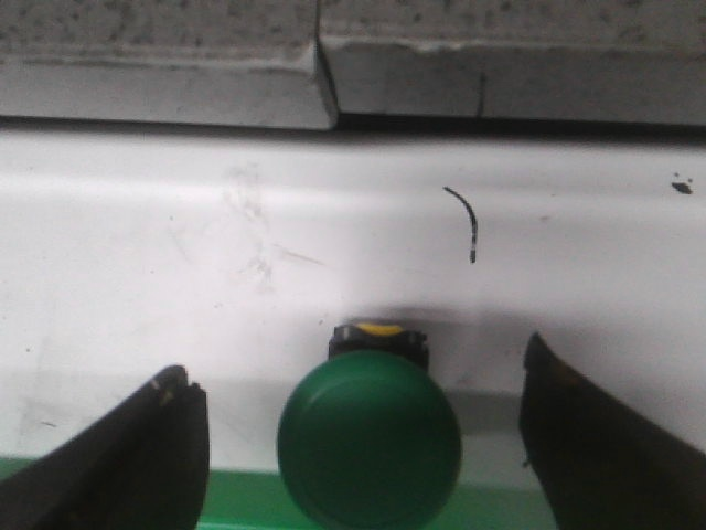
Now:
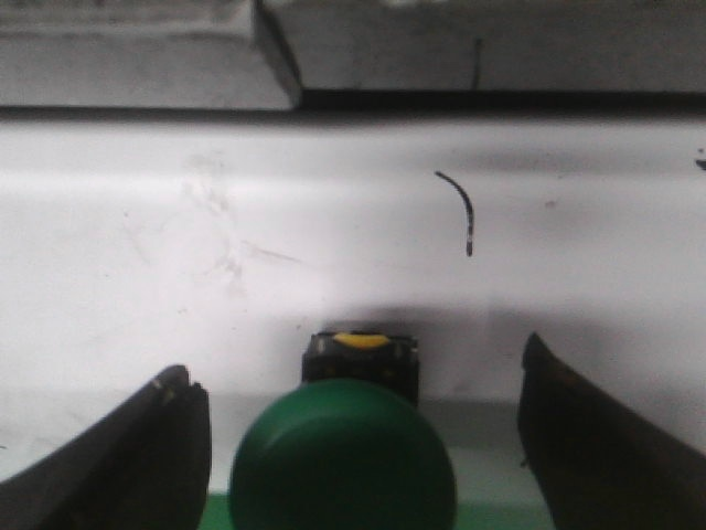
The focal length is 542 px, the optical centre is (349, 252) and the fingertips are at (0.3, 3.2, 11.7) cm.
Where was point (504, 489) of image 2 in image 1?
[501, 474]
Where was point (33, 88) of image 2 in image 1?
[121, 106]
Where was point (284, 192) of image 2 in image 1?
[311, 202]
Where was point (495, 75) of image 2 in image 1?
[497, 106]
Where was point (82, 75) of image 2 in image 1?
[167, 97]
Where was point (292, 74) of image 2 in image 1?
[333, 101]
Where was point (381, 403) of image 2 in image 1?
[400, 370]
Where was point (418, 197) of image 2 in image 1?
[429, 209]
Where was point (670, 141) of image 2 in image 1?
[649, 166]
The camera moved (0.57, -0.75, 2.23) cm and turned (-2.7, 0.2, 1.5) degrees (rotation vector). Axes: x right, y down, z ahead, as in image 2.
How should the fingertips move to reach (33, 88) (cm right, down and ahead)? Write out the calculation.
Match in image 1: (121, 106)
Lens distortion: small
With the camera's turn undone = (121, 106) rotated by (2.7, -0.2, -1.5) degrees = (111, 84)
Disparity in x = 111 - 33 = 78 px
Pixels from centre = 111 - 349 = -238 px
Depth = (focal length * move right - pixels from centre * move ahead) / disparity = (542 * 0.57 - (-238) * 2.23) / 78 = (308.94 - (-530.74)) / 78 = 839.68 / 78 = 10.8 cm
Right of the camera = (x - centre x) * depth / focal length = (33 - 349) * 10.8 / 542 = -6.3 cm
Down from the camera = (y - centre y) * depth / focal length = (88 - 252) * 10.8 / 542 = -3.3 cm
From the fingertips = (right, down, depth) - fingertips = (-6.3, -3.3, 10.8) - (0.3, 3.2, 11.7) = (-6.6, -6.5, -0.9) cm
Between the fingers? no
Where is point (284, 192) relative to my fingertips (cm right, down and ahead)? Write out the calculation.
Match in image 1: (311, 202)
Lens distortion: small
With the camera's turn undone = (311, 202) rotated by (2.7, -0.2, -1.5) degrees = (307, 177)
Disparity in x = 307 - 284 = 23 px
Pixels from centre = 307 - 349 = -42 px
Depth = (focal length * move right - pixels from centre * move ahead) / disparity = (542 * 0.57 - (-42) * 2.23) / 23 = (308.94 - (-93.66)) / 23 = 402.6 / 23 = 17.5 cm
Right of the camera = (x - centre x) * depth / focal length = (284 - 349) * 17.5 / 542 = -2.1 cm
Down from the camera = (y - centre y) * depth / focal length = (192 - 252) * 17.5 / 542 = -1.9 cm
From the fingertips = (right, down, depth) - fingertips = (-2.1, -1.9, 17.5) - (0.3, 3.2, 11.7) = (-2.4, -5.1, 5.8) cm
Between the fingers? no
